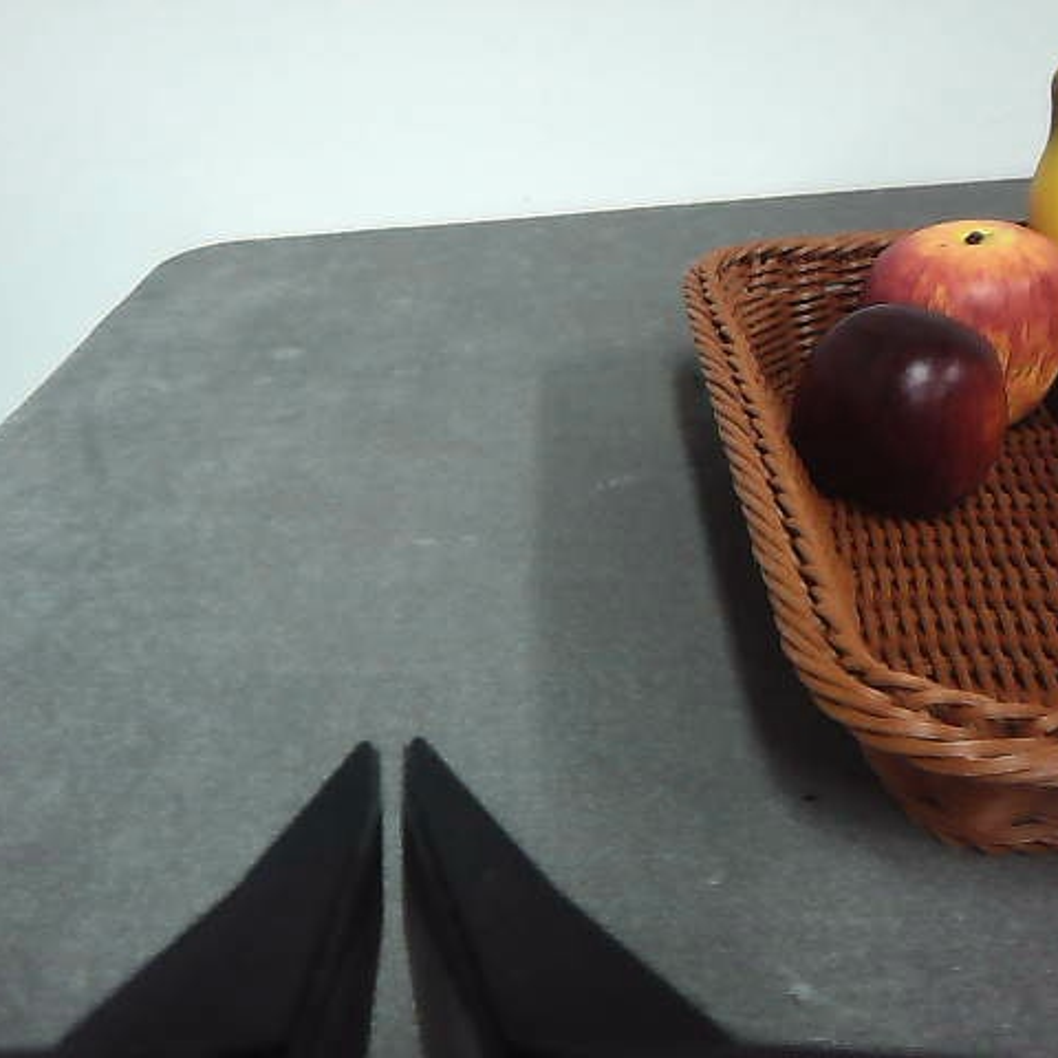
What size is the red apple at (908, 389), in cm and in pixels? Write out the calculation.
Physical span: about 6.2 cm
Endpoints: (870, 505), (933, 315)
Apparent span = sqrt((933 - 870)^2 + (505 - 315)^2) = 200 px
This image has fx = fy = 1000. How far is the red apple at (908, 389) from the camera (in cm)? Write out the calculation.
Depth = focal length * physical span / apparent span = 1000 * 6.2 / 200 = 31.0 cm
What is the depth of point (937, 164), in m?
0.657
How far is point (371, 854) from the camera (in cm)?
10.1
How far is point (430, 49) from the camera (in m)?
0.653
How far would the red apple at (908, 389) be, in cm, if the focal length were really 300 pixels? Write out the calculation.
Depth = focal length * physical span / apparent span = 300 * 6.2 / 200 = 9.3 cm
